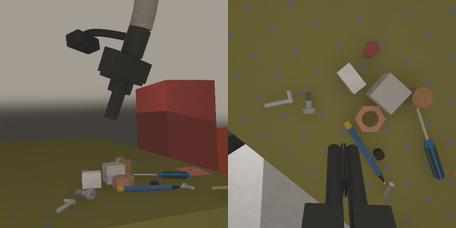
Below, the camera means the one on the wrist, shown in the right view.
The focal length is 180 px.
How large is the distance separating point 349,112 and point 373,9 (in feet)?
0.504

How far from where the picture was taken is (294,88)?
272 mm

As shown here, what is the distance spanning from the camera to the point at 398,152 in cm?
29.3

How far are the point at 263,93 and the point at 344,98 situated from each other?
0.129 meters

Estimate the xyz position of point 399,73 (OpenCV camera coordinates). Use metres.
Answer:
(0.086, -0.061, 0.272)

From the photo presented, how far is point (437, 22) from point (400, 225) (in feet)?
1.090

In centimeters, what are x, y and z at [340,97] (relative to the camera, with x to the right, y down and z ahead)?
(-0.3, -2.6, 27.6)

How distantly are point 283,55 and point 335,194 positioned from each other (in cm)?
22.9

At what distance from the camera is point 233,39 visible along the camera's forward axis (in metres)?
0.257

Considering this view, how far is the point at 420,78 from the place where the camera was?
0.275m

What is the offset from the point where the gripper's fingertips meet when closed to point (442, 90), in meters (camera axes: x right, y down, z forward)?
(0.151, -0.066, 0.135)

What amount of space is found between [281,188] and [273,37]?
126.1 cm

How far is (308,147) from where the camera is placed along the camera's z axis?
288 mm

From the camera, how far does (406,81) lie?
10.81 inches

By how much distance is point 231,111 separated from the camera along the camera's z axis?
0.275 m

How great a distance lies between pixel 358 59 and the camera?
267mm

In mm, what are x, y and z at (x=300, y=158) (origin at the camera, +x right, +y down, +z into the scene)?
(-70, 75, 291)

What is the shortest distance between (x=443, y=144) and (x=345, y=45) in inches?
8.61

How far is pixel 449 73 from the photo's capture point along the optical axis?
0.900 feet
